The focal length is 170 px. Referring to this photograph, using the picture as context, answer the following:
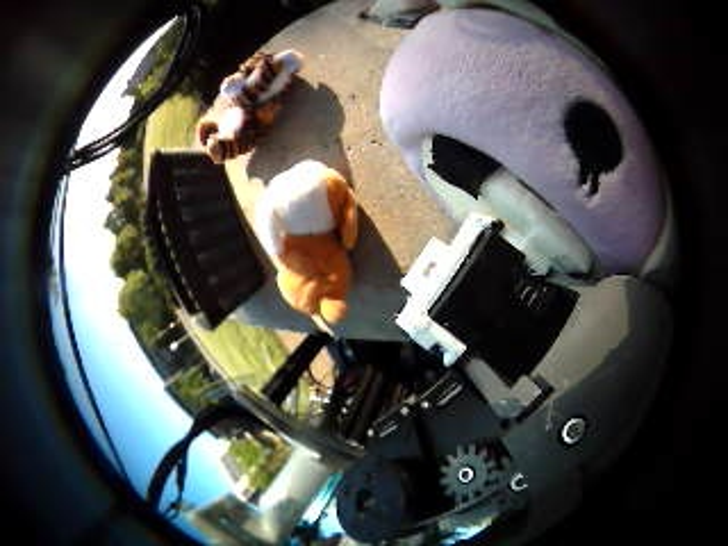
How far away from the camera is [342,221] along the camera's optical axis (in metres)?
0.164

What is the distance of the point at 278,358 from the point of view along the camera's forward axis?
6.181 feet

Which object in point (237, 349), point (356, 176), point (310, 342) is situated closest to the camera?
point (356, 176)

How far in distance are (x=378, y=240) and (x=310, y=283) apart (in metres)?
0.093

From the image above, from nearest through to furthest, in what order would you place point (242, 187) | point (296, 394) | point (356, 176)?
1. point (356, 176)
2. point (242, 187)
3. point (296, 394)

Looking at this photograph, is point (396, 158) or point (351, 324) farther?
point (351, 324)

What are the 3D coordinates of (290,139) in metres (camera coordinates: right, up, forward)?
(-0.094, 0.169, 0.182)

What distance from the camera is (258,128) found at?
160 mm

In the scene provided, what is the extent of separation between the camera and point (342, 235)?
6.83 inches

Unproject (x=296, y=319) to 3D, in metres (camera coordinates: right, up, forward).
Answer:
(-0.144, -0.113, 0.358)

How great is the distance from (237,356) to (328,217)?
460.3 centimetres

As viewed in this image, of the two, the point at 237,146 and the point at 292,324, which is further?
the point at 292,324

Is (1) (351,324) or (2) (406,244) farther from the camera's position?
(1) (351,324)

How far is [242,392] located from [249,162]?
59.5 centimetres

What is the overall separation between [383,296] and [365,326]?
3.05 inches

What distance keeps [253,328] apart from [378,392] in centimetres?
210.4

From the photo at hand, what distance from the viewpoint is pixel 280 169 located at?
0.675 ft

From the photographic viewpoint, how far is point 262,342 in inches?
73.90

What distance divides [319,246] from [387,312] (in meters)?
0.146

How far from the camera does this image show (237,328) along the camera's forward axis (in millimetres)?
2171

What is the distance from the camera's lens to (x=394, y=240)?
0.195 m

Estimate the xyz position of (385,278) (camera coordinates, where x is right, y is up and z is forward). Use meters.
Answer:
(0.031, -0.014, 0.224)

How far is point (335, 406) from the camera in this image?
0.409 metres
